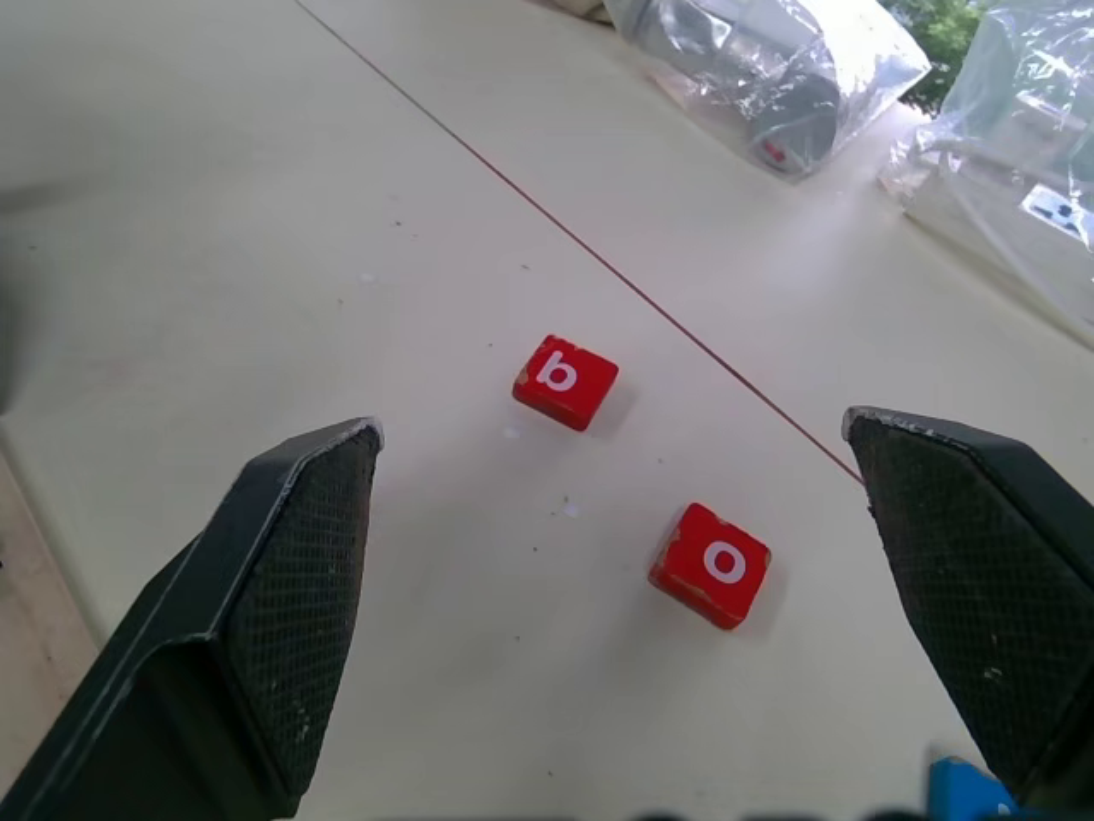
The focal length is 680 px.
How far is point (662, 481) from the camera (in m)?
0.24
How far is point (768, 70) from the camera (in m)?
0.37
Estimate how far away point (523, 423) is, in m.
0.24
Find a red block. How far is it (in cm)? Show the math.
Pixel: (564, 380)
Opposite edges: (528, 363), (603, 401)
Size in the image = √((603 − 528)² + (401 − 363)²) = 84 px
Real size ≈ 3.0 cm
Distance = focal length × real size / size in the image = 680 × 3.0 / 84 = 24.3 cm
